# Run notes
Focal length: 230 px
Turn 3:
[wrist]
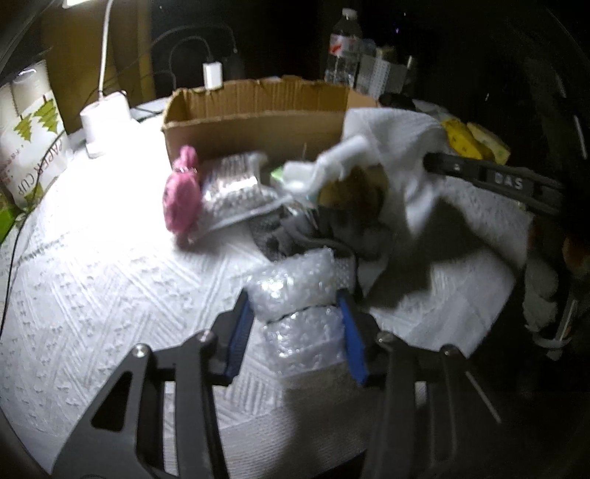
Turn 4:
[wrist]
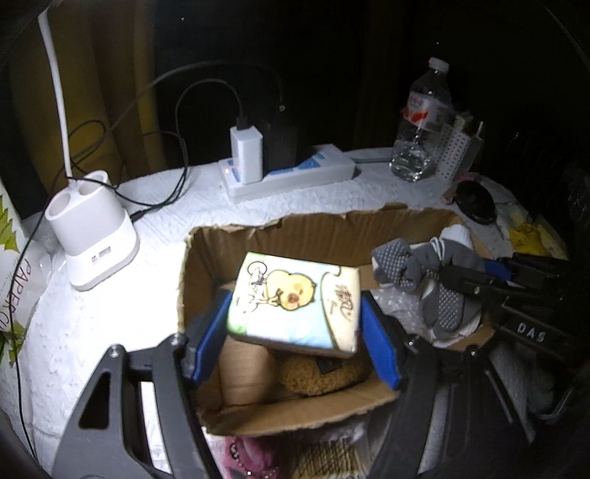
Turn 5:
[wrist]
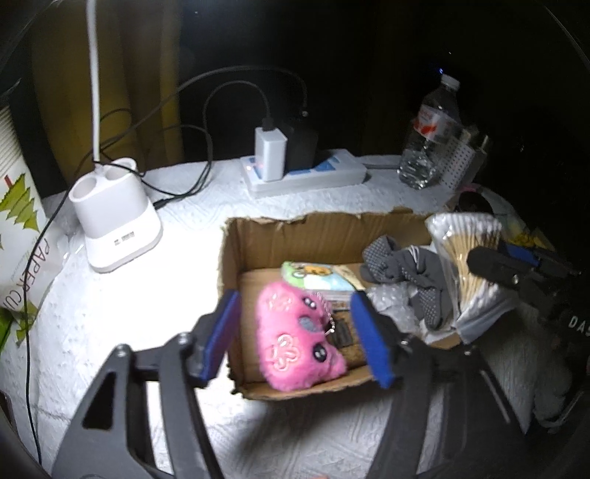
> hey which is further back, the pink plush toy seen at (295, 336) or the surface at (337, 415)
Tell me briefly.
Farther: the surface at (337, 415)
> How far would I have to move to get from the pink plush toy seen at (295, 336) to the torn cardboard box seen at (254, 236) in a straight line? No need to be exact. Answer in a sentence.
My estimate is 9 cm.
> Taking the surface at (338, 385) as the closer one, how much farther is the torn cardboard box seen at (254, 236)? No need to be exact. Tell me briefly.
By about 8 cm.
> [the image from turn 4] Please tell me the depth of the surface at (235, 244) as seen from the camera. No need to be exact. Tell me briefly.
Around 16 cm.
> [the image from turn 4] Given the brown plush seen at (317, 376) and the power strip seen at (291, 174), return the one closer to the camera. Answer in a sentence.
The brown plush is nearer.
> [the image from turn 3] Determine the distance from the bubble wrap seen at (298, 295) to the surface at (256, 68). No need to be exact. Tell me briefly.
~50 cm
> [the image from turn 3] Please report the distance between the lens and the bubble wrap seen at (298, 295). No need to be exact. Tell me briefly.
Looks like 10 cm.
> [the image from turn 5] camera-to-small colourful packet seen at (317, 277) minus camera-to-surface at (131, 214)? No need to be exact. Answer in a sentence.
That's about -4 cm.
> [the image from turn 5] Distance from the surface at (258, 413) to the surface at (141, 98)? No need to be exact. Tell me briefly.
Straight line: 48 cm.
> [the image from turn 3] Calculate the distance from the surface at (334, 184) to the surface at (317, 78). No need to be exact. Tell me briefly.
Looks like 51 cm.
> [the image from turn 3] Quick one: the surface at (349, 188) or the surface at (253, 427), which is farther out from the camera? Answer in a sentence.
It would be the surface at (349, 188).
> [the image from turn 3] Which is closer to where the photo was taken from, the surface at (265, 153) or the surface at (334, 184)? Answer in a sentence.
The surface at (334, 184) is nearer.
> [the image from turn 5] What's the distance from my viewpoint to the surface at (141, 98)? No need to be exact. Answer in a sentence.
It's roughly 28 cm from the lens.
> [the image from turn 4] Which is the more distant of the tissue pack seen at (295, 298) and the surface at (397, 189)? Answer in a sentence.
The surface at (397, 189) is deeper.
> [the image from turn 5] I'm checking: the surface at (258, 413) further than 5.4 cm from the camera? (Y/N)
Y.
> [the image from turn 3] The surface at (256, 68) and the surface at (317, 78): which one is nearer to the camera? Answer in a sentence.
The surface at (256, 68) is in front.
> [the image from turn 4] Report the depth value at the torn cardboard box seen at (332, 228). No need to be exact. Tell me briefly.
Close to 18 cm.
